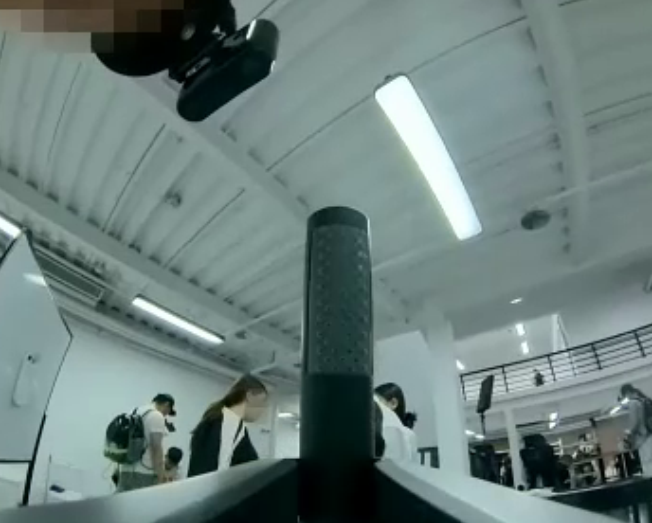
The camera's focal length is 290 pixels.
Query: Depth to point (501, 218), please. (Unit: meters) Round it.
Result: Along the camera's viewing axis, point (501, 218) is 2.1m out.
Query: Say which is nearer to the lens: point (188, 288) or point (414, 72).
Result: Comparing point (188, 288) and point (414, 72), the smaller distance from the camera belongs to point (414, 72).
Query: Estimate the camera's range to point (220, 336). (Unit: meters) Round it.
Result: Judging by eye, point (220, 336) is 3.3m from the camera.
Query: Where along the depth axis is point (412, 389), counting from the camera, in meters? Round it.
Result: The photo places point (412, 389) at a depth of 3.0m.
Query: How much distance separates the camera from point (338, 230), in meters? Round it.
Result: The range from the camera to point (338, 230) is 0.1m.
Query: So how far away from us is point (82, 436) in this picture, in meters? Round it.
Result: Measured from the camera, point (82, 436) is 2.5m away.
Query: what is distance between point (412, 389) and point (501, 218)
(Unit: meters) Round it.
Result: distance from point (412, 389) to point (501, 218) is roughly 2.1m
